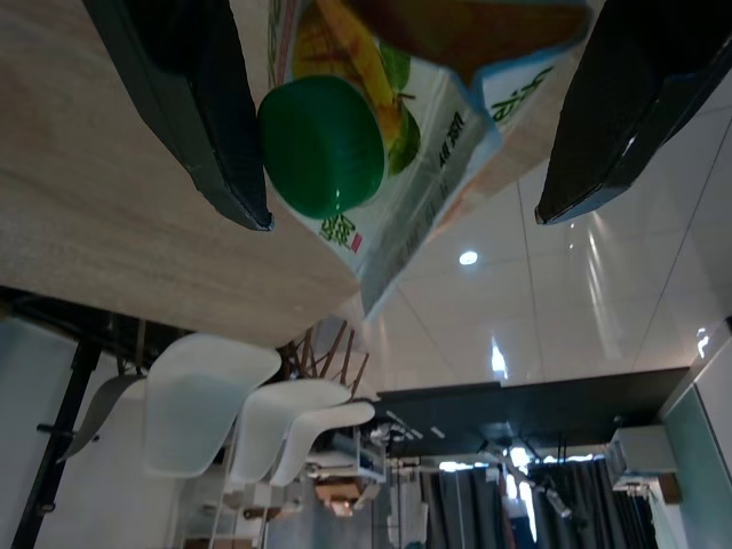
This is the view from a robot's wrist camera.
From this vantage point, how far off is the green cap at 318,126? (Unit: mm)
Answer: From the lens, the green cap at 318,126 is about 85 mm away.
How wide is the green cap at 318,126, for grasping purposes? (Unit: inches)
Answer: The span of the green cap at 318,126 from edge to edge is 1.0 in.
